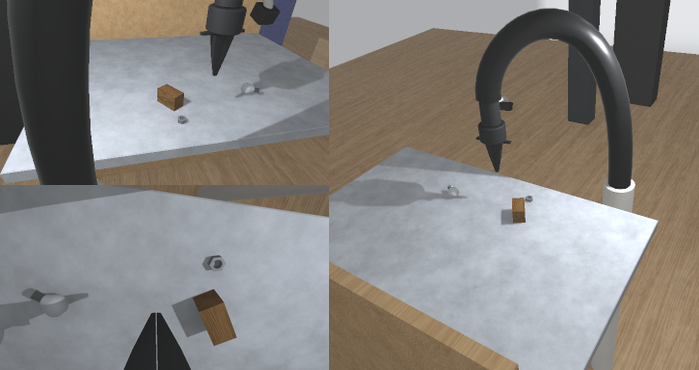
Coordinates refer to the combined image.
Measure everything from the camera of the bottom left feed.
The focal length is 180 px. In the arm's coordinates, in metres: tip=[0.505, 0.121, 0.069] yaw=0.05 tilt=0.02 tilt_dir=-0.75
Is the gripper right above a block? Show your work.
Block: pixel (215, 317)
Going straight down, the gripper lands at: (154, 277)
Offset right in the picture ≈ 0.079 m
Offset up in the picture ≈ -0.042 m
Picture right, in the arm's axes = (cos(yaw), sin(yaw)) = (cos(0.05), sin(0.05)) = (0.999, 0.050)
Picture up, in the arm's axes = (-sin(yaw), cos(yaw)) = (-0.050, 0.999)
Move = offset right × picture right + offset up × picture up = 0.079 × (0.999, 0.050) + (-0.042) × (-0.050, 0.999) = (0.081, -0.038) m
Goal = tip + move = (0.505, 0.121) + (0.081, -0.038) = (0.586, 0.083) m
Length of the move = √(0.081² + (-0.038)²) = 0.089 m
Lined up (within 0.02 m)? 0.089 ≥ 0.02, so no
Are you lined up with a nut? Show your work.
Nut: pixel (219, 265)
Going straight down, the gripper lands at: (154, 277)
Offset right in the picture ≈ 0.090 m
Offset up in the picture ≈ 0.017 m
Picture right, in the arm's axes = (cos(yaw), sin(yaw)) = (cos(0.05), sin(0.05)) = (0.999, 0.050)
Picture up, in the arm's axes = (-sin(yaw), cos(yaw)) = (-0.050, 0.999)
Move = offset right × picture right + offset up × picture up = 0.090 × (0.999, 0.050) + 0.017 × (-0.050, 0.999) = (0.089, 0.021) m
Goal = tip + move = (0.505, 0.121) + (0.089, 0.021) = (0.594, 0.142) m
Length of the move = √(0.089² + 0.021²) = 0.091 m
Lined up (within 0.02 m)? 0.091 ≥ 0.02, so no
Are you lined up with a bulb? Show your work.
Bulb: pixel (50, 303)
Going straight down, the gripper lands at: (154, 277)
Offset right in the picture ≈ -0.136 m
Offset up in the picture ≈ -0.022 m
Picture right, in the arm's axes = (cos(yaw), sin(yaw)) = (cos(0.05), sin(0.05)) = (0.999, 0.050)
Picture up, in the arm's axes = (-sin(yaw), cos(yaw)) = (-0.050, 0.999)
Move = offset right × picture right + offset up × picture up = -0.136 × (0.999, 0.050) + (-0.022) × (-0.050, 0.999) = (-0.135, -0.029) m
Goal = tip + move = (0.505, 0.121) + (-0.135, -0.029) = (0.370, 0.092) m
Length of the move = √((-0.135)² + (-0.029)²) = 0.138 m
Lined up (within 0.02 m)? 0.138 ≥ 0.02, so no
